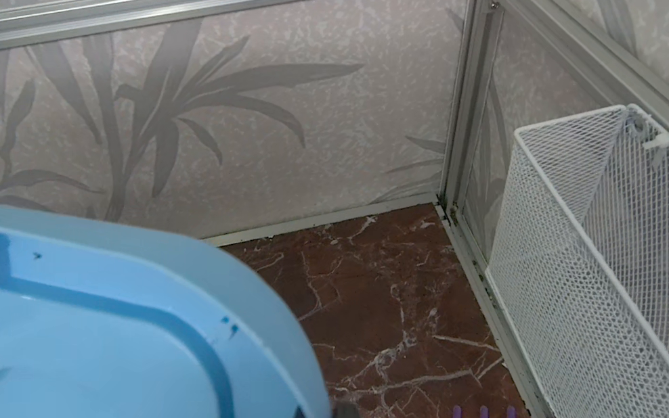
**What's the range from the camera to pixel [296, 222]? Round it.**
76 cm

**What's the range from the camera to pixel [654, 354]? Round it.**
24 cm

**What's the range from the camera to pixel [430, 291]? Round it.**
67 cm

**What's the range from the camera to pixel [143, 11]? Round it.**
46 cm

